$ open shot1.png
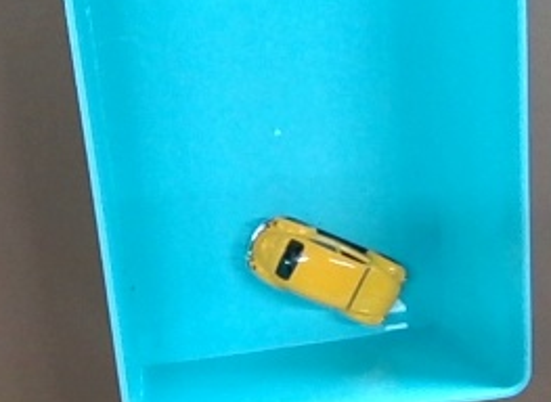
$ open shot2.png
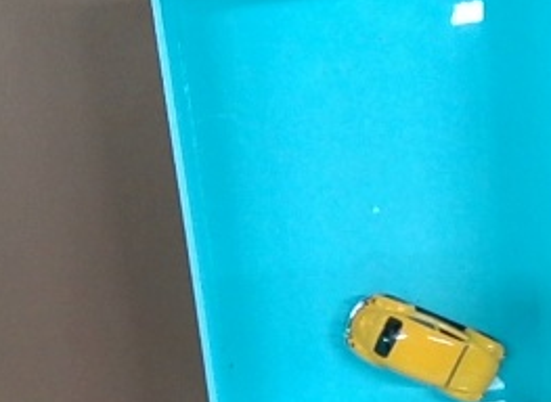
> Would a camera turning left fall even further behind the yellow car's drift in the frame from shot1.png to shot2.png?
yes
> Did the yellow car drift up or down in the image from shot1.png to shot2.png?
down
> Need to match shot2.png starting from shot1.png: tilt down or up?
up
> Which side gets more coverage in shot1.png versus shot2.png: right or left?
right
